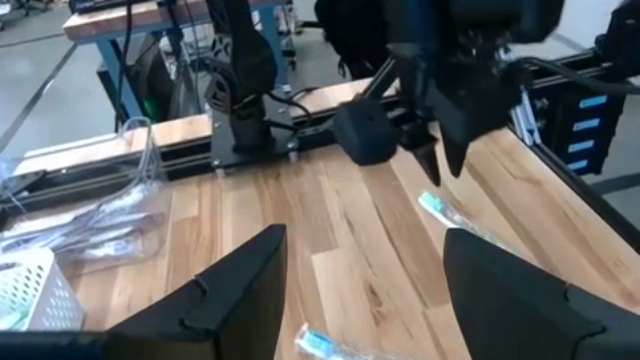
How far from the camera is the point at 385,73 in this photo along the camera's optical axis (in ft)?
1.940

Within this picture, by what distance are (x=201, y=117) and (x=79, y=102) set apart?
2780 mm

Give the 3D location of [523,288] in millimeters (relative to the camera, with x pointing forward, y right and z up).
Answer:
(72, 35, -18)

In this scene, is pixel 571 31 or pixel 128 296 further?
pixel 571 31

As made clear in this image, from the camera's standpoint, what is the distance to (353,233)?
49.5cm

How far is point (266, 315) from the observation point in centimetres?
8.4

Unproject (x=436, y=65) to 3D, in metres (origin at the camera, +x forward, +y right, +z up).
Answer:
(0.346, 0.094, 0.092)

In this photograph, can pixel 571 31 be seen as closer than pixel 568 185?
No

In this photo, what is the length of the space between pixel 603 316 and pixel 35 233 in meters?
0.572

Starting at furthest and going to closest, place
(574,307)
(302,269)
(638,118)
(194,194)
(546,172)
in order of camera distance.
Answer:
(638,118) → (194,194) → (546,172) → (302,269) → (574,307)

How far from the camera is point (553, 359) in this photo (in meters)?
0.063

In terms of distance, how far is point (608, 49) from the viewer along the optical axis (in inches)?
26.48

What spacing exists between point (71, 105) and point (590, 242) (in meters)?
3.352

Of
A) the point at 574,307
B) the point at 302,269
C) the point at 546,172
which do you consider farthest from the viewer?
the point at 546,172

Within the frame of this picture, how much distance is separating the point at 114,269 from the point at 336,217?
268 mm

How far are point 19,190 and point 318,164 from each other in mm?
439

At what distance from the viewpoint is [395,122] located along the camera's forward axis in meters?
0.385

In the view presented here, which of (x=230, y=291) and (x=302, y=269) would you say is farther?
(x=302, y=269)

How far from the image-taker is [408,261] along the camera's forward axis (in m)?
0.451

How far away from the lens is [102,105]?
116.78 inches

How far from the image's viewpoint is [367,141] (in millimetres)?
362

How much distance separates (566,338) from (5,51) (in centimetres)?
535.3

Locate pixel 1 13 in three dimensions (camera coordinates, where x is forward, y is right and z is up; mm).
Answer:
(4943, -3639, 1901)
